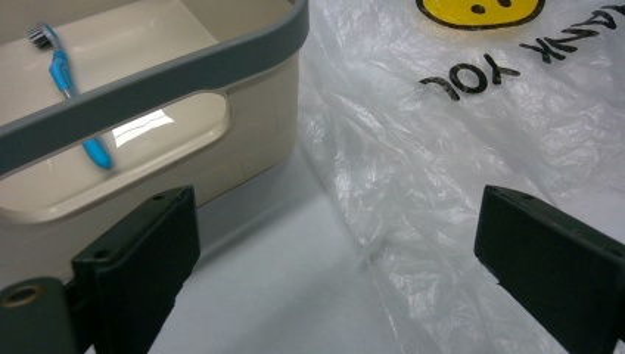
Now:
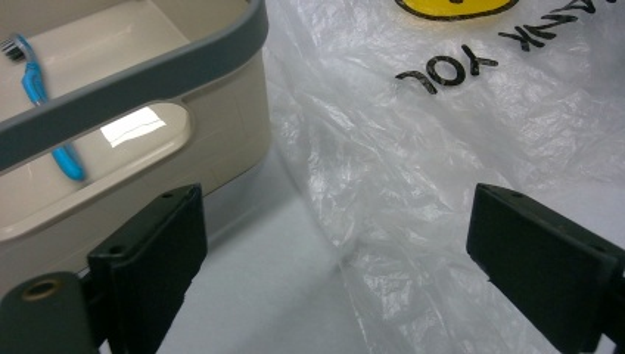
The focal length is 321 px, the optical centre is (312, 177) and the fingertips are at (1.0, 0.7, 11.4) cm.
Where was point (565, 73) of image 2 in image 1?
[586, 85]
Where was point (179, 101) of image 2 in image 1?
[223, 92]
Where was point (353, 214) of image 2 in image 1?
[381, 213]
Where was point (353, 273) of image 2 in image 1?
[379, 272]
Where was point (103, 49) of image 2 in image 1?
[129, 41]
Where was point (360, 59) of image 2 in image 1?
[384, 63]
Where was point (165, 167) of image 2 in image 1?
[201, 157]
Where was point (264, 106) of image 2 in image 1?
[295, 104]
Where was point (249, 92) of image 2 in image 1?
[286, 88]
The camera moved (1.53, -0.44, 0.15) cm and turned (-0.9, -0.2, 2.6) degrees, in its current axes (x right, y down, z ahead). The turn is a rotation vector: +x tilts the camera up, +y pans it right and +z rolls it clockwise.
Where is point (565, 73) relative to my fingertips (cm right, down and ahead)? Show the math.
In image 1: (586, 85)
Lens distortion: small
With the camera's turn undone = (586, 85) rotated by (0.9, 0.2, -2.6) degrees = (585, 67)
Shift in x = 585 - 565 = 20 px
Pixels from centre = 585 - 312 = 273 px
Depth = (focal length * move right - pixels from centre * move ahead) / shift = (321 * 1.53 - 273 * 0.15) / 20 = (491.13 - 40.95) / 20 = 450.18 / 20 = 22.5 cm
Right of the camera ≈ 18.0 cm
Down from the camera ≈ -7.4 cm
From the fingertips = (right, down, depth) - fingertips = (18.0, -7.4, 22.5) - (1.0, 0.7, 11.4) = (17.0, -8.1, 11.1) cm
Between the fingers? no
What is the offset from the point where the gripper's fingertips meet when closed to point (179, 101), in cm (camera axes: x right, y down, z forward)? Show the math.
In image 1: (223, 92)
Lens distortion: small
With the camera's turn undone = (223, 92) rotated by (0.9, 0.2, -2.6) degrees = (220, 91)
Shift in x = 220 - 179 = 41 px
Pixels from centre = 220 - 312 = -92 px
Depth = (focal length * move right - pixels from centre * move ahead) / shift = (321 * 1.53 - (-92) * 0.15) / 41 = (491.13 - (-13.8)) / 41 = 504.93 / 41 = 12.3 cm
Right of the camera = (x - centre x) * depth / focal length = (179 - 312) * 12.3 / 321 = -5.1 cm
Down from the camera = (y - centre y) * depth / focal length = (101 - 177) * 12.3 / 321 = -2.9 cm
From the fingertips = (right, down, depth) - fingertips = (-5.1, -2.9, 12.3) - (1.0, 0.7, 11.4) = (-6.1, -3.6, 0.9) cm
Between the fingers? no
